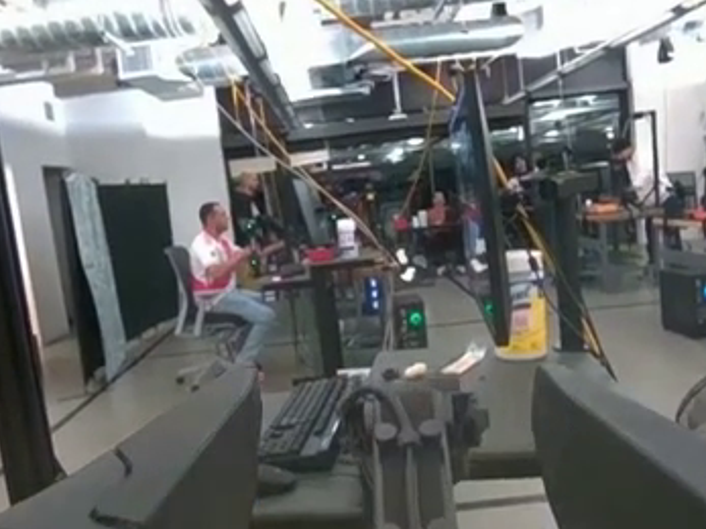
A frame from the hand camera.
Which one's nearer, the point at (277,477) or the point at (129,322)?
The point at (277,477).

Which one's nearer, the point at (112,66) or the point at (481,363)?
The point at (481,363).

Which one's nearer, the point at (64,412) or the point at (169,182)?
The point at (64,412).

How far is the point at (129,322) away from the point at (169,182) (feet)?
4.2 feet.

Compute the depth of the point at (621,1) in camera coordinates. [feet]
16.8 feet.

